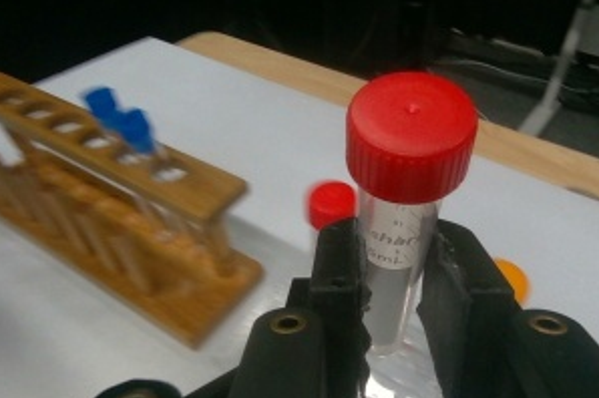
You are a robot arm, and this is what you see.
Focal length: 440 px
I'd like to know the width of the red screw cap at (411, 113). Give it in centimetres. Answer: 1.6 cm
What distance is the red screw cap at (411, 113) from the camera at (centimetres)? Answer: 5.7 cm
